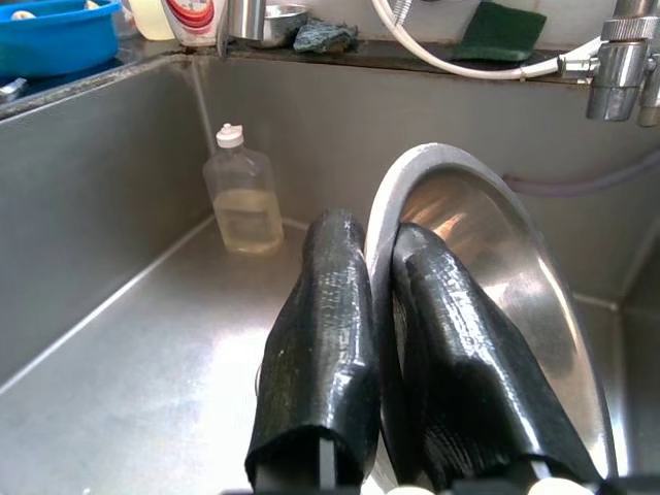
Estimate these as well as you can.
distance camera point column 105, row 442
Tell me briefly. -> Close to 348 millimetres.
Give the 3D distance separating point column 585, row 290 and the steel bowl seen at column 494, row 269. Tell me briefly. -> Around 322 millimetres, point to point.
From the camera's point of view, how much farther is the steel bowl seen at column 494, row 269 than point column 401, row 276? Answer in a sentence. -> It's 102 millimetres farther away.
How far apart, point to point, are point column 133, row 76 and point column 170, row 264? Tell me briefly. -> About 222 millimetres, straight-line.
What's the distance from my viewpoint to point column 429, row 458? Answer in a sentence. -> I'd estimate 64 millimetres.
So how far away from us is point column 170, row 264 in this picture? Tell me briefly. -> Roughly 527 millimetres from the viewpoint.
